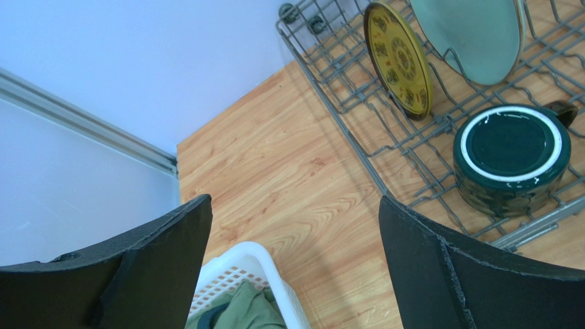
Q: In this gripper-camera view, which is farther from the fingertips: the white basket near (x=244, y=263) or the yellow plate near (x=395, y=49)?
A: The yellow plate.
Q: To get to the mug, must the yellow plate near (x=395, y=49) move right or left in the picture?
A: Right.
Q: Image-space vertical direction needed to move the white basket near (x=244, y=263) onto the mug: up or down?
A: Up.
